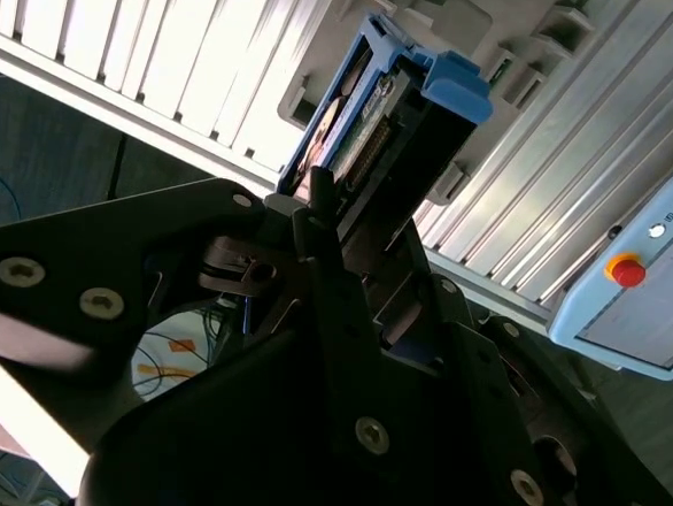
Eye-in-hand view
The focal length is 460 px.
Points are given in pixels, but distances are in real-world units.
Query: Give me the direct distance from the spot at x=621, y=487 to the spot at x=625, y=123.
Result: 18.5 inches
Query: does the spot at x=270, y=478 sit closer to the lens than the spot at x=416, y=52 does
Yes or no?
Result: yes
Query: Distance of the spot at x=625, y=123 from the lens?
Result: 18.0 inches
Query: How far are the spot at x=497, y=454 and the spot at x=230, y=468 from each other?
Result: 1.7 inches
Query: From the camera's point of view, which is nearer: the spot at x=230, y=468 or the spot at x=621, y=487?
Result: the spot at x=230, y=468
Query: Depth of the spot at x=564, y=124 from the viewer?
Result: 18.0 inches
